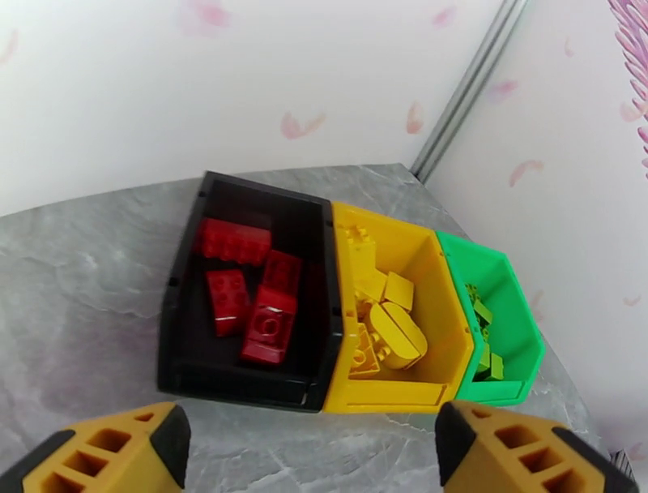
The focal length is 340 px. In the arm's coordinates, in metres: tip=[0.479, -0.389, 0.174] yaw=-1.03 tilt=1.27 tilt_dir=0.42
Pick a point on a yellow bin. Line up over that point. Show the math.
Yellow bin: at (397, 393)
Spot straight below the gripper: (238, 472)
Offset right in the picture ~ 0.112 m
Offset up in the picture ~ 0.064 m
Picture right, in the arm's axes = (cos(yaw), sin(yaw)) = (cos(-1.03), sin(-1.03)) = (0.515, -0.857)
Picture up, in the arm's axes = (-sin(yaw), cos(yaw)) = (0.857, 0.515)
Move = offset right * picture right + offset up * picture up = 0.112 * (0.515, -0.857) + 0.064 * (0.857, 0.515) = (0.113, -0.063) m
New position = tip + move = (0.479, -0.389) + (0.113, -0.063) = (0.592, -0.452) m
Length of the move = sqrt(0.113**2 + (-0.063)**2) = 0.129 m
Lined up already (within 0.02 m)? 0.129 >= 0.02, so no
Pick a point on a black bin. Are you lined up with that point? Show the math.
Black bin: at (174, 307)
Spot straight below the gripper: (238, 472)
Offset right in the picture ~ -0.060 m
Offset up in the picture ~ 0.084 m
Picture right, in the arm's axes = (cos(yaw), sin(yaw)) = (cos(-1.03), sin(-1.03)) = (0.515, -0.857)
Picture up, in the arm's axes = (-sin(yaw), cos(yaw)) = (0.857, 0.515)
Move = offset right * picture right + offset up * picture up = -0.060 * (0.515, -0.857) + 0.084 * (0.857, 0.515) = (0.041, 0.095) m
New position = tip + move = (0.479, -0.389) + (0.041, 0.095) = (0.520, -0.294) m
Length of the move = sqrt(0.041**2 + 0.095**2) = 0.103 m
Lined up (within 0.02 m)? 0.103 >= 0.02, so no
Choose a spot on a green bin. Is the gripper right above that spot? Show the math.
Green bin: at (518, 323)
Spot straight below the gripper: (238, 472)
Offset right in the picture ~ 0.282 m
Offset up in the picture ~ 0.142 m
Picture right, in the arm's axes = (cos(yaw), sin(yaw)) = (cos(-1.03), sin(-1.03)) = (0.515, -0.857)
Picture up, in the arm's axes = (-sin(yaw), cos(yaw)) = (0.857, 0.515)
Move = offset right * picture right + offset up * picture up = 0.282 * (0.515, -0.857) + 0.142 * (0.857, 0.515) = (0.267, -0.169) m
New position = tip + move = (0.479, -0.389) + (0.267, -0.169) = (0.746, -0.558) m
Length of the move = sqrt(0.267**2 + (-0.169)**2) = 0.316 m
Lined up (within 0.02 m)? 0.316 >= 0.02, so no
